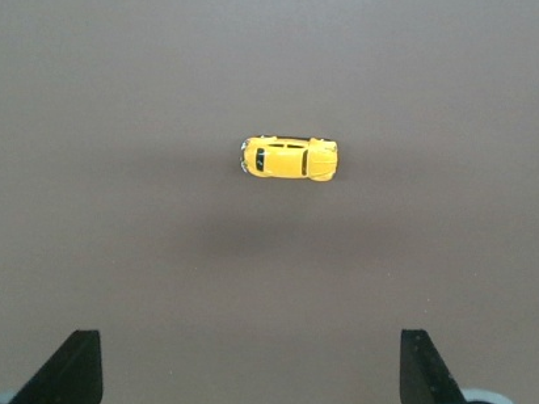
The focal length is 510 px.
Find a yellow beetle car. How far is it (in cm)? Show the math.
Pixel: (268, 155)
Edges: (241, 155), (337, 160)
Span in pixels = sqrt((337 - 241)^2 + (160 - 155)^2) = 96 px
Real span ≈ 10.7 cm
Distance = focal length * real span / span in pixels = 510 * 10.7 / 96 = 56.8 cm
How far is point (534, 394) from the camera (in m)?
0.647
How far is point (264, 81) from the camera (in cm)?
57.8
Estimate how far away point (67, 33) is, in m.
0.570
